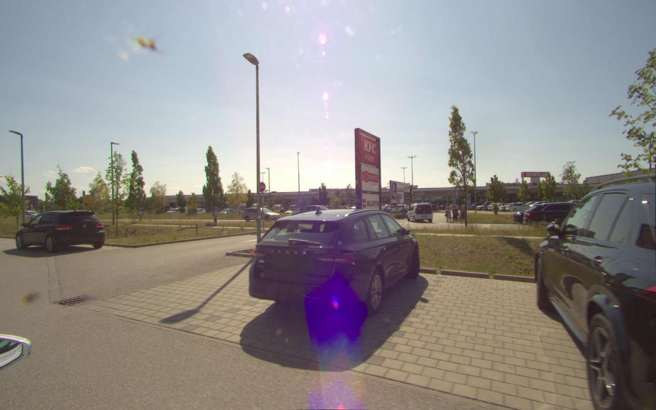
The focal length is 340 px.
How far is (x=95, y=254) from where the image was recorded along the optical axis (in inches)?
446

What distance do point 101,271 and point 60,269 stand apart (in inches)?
56.1

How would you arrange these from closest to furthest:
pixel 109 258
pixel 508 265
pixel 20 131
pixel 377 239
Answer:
1. pixel 377 239
2. pixel 109 258
3. pixel 508 265
4. pixel 20 131

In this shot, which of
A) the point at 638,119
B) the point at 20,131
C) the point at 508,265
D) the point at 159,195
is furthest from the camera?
the point at 159,195

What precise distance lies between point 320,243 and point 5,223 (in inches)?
1819

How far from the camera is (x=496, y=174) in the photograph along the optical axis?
4200 cm

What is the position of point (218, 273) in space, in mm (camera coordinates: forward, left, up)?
(7872, 2570, -1406)

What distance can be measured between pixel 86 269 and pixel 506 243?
14446 mm

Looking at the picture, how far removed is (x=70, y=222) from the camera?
486 inches

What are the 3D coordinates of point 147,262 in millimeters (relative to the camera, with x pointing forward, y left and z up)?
(9370, 5067, -1386)

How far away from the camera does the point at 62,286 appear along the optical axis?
674cm

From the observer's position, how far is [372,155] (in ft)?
48.6

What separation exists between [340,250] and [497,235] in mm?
15978

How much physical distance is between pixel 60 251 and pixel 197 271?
7710 millimetres

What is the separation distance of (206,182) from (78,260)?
20.3 m

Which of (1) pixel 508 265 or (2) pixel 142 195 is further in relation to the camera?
(2) pixel 142 195

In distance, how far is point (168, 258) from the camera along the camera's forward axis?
33.3 ft

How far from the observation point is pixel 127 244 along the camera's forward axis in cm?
1340

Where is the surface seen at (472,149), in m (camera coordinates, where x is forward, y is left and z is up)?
(19.55, -8.38, 3.43)

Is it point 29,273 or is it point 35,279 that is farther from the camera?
point 29,273

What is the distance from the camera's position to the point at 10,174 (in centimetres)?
2842

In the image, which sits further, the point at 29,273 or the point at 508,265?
the point at 508,265

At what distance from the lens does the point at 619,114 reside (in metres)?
9.76
